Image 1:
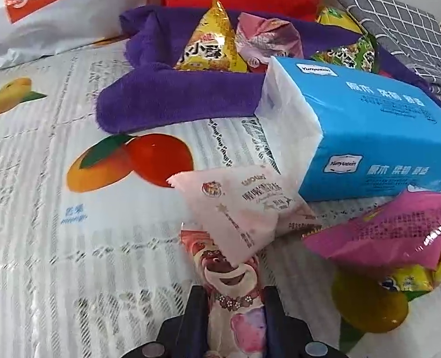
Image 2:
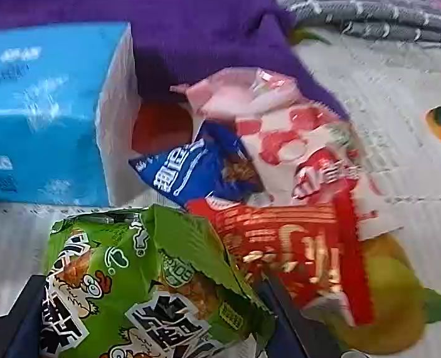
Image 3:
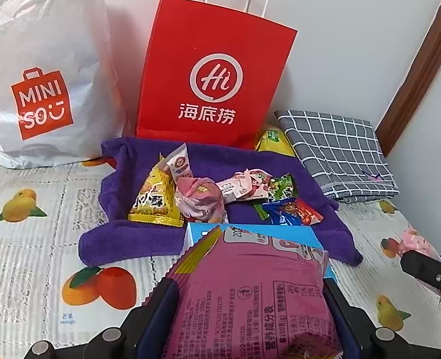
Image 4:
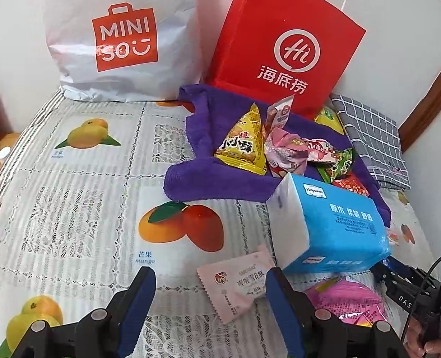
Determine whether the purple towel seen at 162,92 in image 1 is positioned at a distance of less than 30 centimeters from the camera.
yes
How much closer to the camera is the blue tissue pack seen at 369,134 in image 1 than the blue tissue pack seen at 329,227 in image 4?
4.1 centimeters
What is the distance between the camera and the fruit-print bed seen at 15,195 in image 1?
15.2 centimeters
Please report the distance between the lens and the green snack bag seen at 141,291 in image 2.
8.4 centimeters
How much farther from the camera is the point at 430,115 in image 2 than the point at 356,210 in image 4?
3.5 centimeters
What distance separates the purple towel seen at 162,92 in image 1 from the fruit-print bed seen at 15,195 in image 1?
11.9 centimeters
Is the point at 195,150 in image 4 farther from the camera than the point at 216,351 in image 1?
yes
